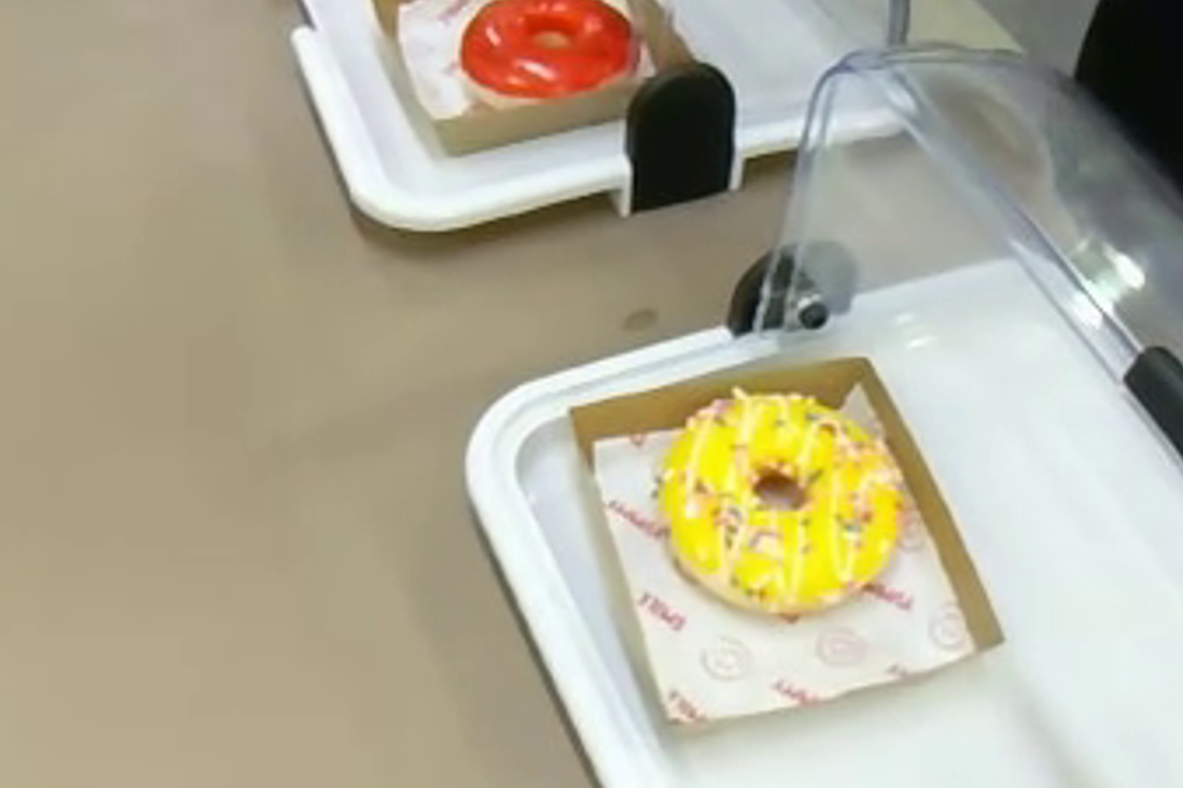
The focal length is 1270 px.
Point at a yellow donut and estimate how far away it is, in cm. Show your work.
Position in the image: (768, 558)
Opposite edges: (662, 498), (899, 511)
Apparent span = √((899 − 662)² + (511 − 498)²) = 237 px
Real span ≈ 9.1 cm
Depth = focal length × real span / apparent span = 1270 × 9.1 / 237 = 48.8 cm
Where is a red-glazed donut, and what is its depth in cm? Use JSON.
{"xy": [544, 43], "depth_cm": 61.3}
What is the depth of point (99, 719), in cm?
42.9
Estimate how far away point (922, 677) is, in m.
0.466
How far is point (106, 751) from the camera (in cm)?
42.3
